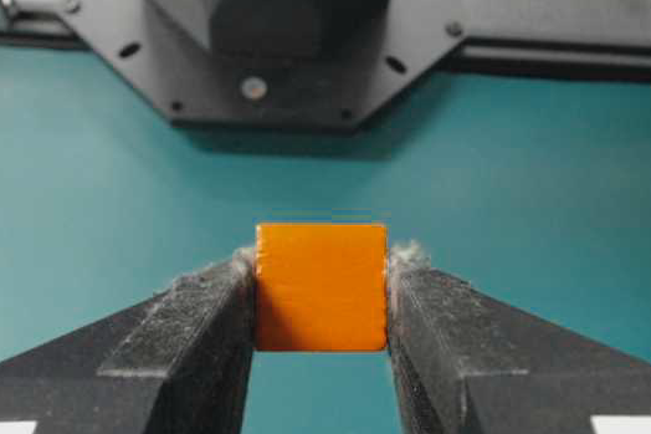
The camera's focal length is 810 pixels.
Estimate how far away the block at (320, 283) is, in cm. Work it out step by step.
True size ≈ 2.5 cm
Opposite edges: (320, 224), (320, 351)
Size in the image = 351 − 224 = 127 px
Depth = focal length × true size ÷ size in the image = 810 × 2.5 ÷ 127 = 15.9 cm
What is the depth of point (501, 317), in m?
0.112
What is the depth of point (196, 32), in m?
0.347
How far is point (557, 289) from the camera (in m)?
0.341
